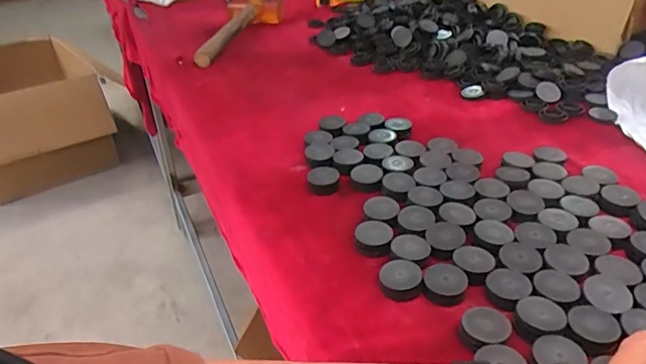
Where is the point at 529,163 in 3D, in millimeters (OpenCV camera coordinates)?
(216, -20, 527)

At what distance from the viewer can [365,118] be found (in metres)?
0.617

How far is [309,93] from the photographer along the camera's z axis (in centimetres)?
71.5

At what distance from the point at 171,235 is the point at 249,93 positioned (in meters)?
1.132

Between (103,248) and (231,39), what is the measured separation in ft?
4.048

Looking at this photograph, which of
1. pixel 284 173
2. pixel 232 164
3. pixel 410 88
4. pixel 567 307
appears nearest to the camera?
pixel 567 307

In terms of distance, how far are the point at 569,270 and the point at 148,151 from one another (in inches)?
75.72

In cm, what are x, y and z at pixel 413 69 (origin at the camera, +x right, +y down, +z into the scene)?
(14.1, -17.5, 78.2)

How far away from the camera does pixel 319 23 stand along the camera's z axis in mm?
1014

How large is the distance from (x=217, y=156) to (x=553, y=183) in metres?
0.385

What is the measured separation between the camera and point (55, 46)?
2523mm

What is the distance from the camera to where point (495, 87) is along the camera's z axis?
0.702 m

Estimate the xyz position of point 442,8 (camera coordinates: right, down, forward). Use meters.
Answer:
(0.217, -0.314, 0.909)

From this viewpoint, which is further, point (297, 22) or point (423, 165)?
point (297, 22)

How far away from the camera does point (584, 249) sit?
1.350 ft

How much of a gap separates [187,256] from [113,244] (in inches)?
13.21

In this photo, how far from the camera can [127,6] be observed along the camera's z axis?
1.246m

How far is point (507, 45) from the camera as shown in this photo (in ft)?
2.526

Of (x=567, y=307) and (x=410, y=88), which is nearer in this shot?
(x=567, y=307)

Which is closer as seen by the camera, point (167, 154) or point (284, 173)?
point (284, 173)

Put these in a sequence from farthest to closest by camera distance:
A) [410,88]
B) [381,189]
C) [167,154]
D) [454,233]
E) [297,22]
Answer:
[167,154] > [297,22] > [410,88] > [381,189] > [454,233]

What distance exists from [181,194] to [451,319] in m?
1.395

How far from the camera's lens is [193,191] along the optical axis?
162.4cm
